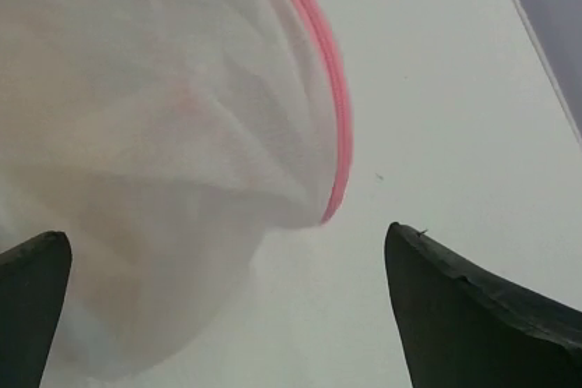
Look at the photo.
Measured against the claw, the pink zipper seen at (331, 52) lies right.
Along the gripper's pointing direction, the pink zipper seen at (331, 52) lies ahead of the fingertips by 25.7 cm.
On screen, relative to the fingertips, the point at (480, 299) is lower.
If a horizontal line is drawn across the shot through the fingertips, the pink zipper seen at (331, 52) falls above it.
